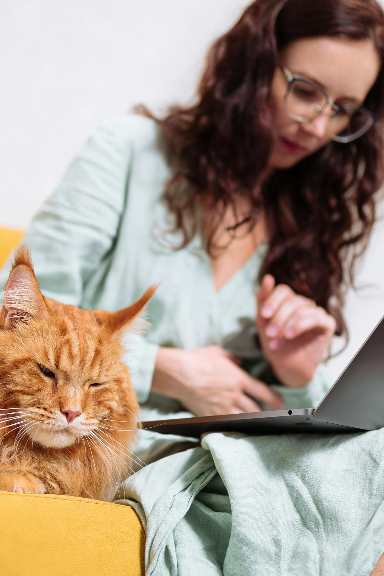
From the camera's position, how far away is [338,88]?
138cm

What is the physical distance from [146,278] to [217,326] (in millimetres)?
199

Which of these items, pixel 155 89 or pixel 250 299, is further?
pixel 155 89

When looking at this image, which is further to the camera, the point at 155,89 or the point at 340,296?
the point at 155,89

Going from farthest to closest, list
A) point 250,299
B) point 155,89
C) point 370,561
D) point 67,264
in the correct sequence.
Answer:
point 155,89 > point 250,299 > point 67,264 > point 370,561

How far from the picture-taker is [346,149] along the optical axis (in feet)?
5.44

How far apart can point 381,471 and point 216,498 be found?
0.21 metres

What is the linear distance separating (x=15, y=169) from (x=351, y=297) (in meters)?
1.24

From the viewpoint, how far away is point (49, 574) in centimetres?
67

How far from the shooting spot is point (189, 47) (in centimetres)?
198

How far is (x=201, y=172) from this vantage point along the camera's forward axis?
1.45 meters

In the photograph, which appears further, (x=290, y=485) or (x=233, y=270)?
(x=233, y=270)

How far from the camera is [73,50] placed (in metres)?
2.03

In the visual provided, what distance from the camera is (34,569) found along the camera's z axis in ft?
2.17

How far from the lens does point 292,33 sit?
140cm

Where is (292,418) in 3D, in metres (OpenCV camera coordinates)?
(0.12, 0.16, 0.75)

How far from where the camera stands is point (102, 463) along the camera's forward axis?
0.82 metres

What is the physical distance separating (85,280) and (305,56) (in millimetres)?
724

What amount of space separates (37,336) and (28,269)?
3.3 inches

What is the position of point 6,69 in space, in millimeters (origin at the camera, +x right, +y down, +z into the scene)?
(-645, -760, 2036)

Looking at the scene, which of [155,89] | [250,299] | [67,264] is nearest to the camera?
[67,264]

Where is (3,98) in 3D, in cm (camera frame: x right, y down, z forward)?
(-66, -66, 205)

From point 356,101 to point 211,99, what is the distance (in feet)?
1.16
